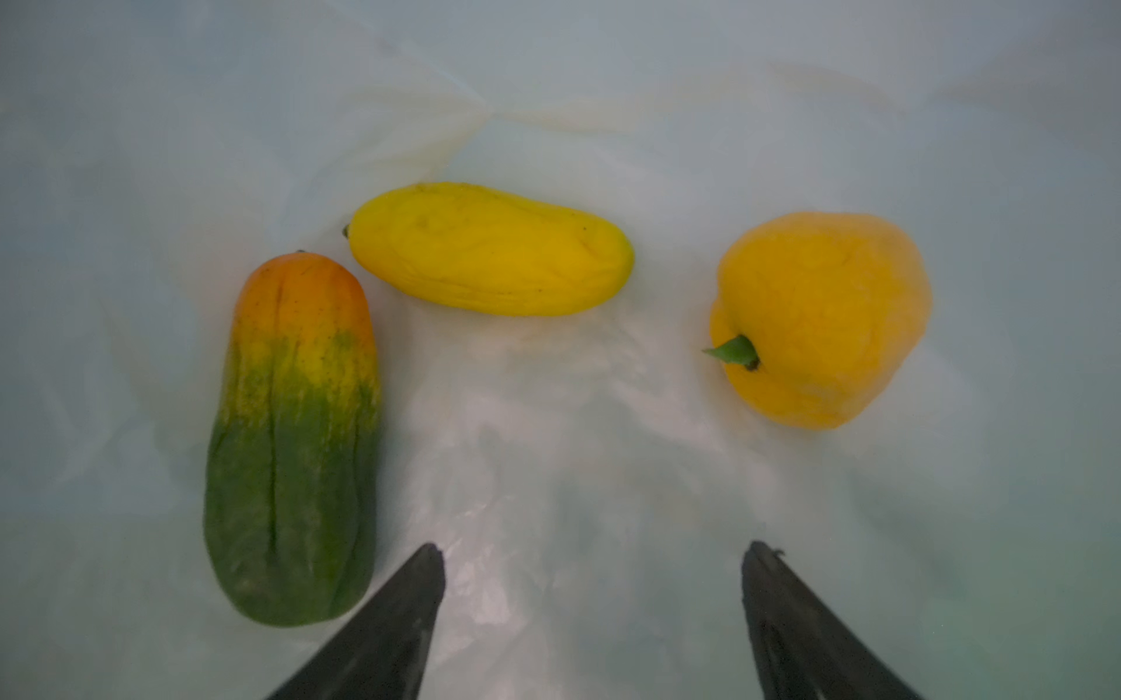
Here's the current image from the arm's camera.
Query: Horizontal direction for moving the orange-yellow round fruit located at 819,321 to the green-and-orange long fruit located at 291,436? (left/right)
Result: left
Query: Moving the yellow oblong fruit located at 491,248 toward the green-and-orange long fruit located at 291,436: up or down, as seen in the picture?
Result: down
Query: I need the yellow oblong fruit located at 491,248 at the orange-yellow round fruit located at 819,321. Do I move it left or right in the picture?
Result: right
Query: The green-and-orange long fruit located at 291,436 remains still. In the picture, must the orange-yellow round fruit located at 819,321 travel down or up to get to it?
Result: down
